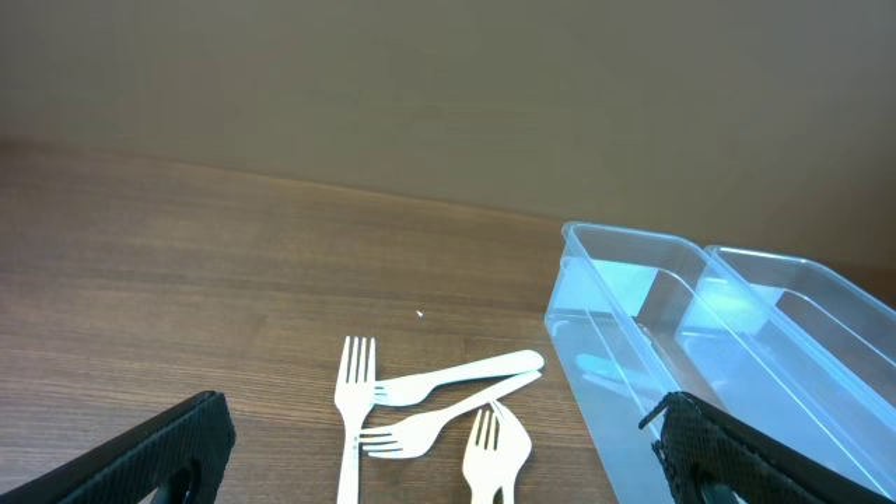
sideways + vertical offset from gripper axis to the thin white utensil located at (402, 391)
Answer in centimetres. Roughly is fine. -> 3 centimetres to the left and 16 centimetres down
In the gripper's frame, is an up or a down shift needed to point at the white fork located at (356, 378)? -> down
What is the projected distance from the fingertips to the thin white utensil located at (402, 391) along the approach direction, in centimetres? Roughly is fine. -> 17 centimetres
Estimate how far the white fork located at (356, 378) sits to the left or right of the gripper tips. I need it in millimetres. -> 64 millimetres to the left
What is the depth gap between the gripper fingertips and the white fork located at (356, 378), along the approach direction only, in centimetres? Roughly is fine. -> 18 centimetres
